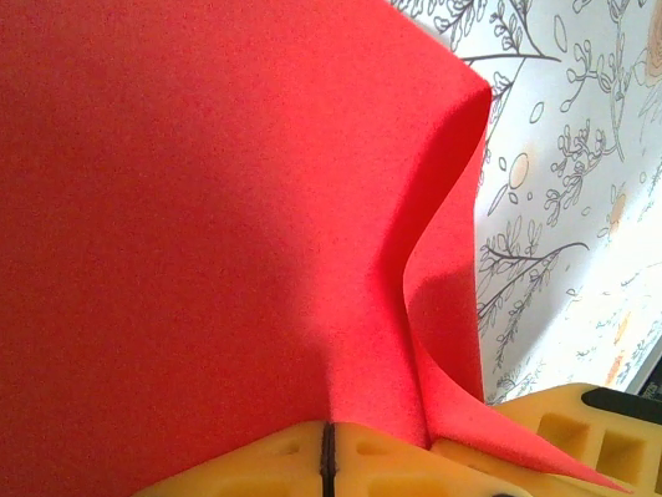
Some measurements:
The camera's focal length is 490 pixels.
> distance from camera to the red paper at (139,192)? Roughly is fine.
0.05 meters
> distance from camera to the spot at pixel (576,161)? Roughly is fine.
0.14 meters
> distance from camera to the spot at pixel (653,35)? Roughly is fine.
0.16 meters
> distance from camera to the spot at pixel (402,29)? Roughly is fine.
0.07 meters
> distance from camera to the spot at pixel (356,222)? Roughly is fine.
0.08 meters
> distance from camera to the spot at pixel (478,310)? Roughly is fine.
0.13 meters
